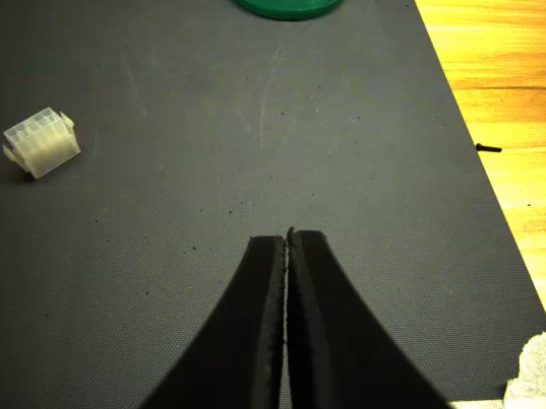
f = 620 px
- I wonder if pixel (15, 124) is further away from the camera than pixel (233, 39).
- no
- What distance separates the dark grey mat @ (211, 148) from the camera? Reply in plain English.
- The dark grey mat @ (211, 148) is at a depth of 13.3 in.
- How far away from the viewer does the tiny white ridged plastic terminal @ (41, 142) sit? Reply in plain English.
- From the lens, the tiny white ridged plastic terminal @ (41, 142) is about 12.1 in away.
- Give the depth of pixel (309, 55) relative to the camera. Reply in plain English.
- Pixel (309, 55) has a depth from the camera of 15.3 in.
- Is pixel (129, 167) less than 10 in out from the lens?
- no
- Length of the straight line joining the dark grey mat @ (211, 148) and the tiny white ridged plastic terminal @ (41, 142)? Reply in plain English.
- As the crow flies, the dark grey mat @ (211, 148) to the tiny white ridged plastic terminal @ (41, 142) is 3.4 in.
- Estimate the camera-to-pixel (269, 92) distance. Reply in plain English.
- From where the picture was taken, pixel (269, 92) is about 14.4 in away.
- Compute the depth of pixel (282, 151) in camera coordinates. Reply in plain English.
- Measured from the camera, pixel (282, 151) is 13.4 in away.
